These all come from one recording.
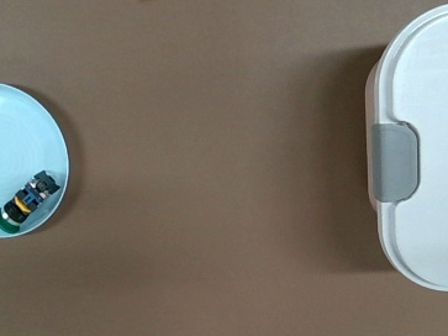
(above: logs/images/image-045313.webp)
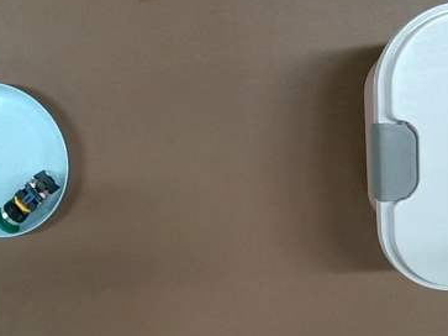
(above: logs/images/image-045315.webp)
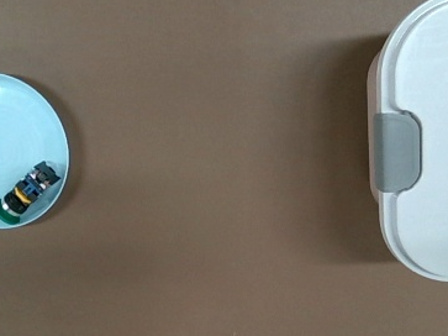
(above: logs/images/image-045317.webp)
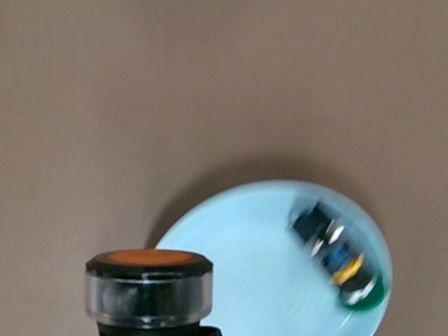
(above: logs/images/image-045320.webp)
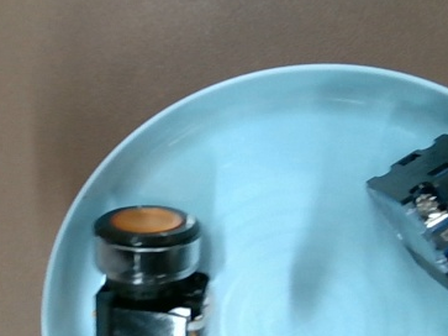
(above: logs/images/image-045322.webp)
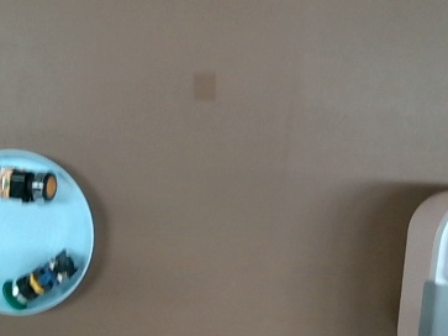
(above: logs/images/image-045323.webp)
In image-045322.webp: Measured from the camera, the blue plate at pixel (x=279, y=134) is 162 mm away.
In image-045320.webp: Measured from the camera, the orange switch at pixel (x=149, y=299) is 121 mm away.
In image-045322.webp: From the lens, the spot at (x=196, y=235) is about 154 mm away.
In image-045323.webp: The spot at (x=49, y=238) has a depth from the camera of 532 mm.
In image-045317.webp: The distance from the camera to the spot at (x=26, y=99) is 542 mm.
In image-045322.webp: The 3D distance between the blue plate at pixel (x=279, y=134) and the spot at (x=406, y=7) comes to 56 mm.
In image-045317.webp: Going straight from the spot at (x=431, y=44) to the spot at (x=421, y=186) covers 111 mm.
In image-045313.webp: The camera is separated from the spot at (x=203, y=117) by 550 mm.
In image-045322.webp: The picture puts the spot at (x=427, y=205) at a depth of 136 mm.
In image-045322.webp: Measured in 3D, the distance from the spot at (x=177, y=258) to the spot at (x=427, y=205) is 74 mm.
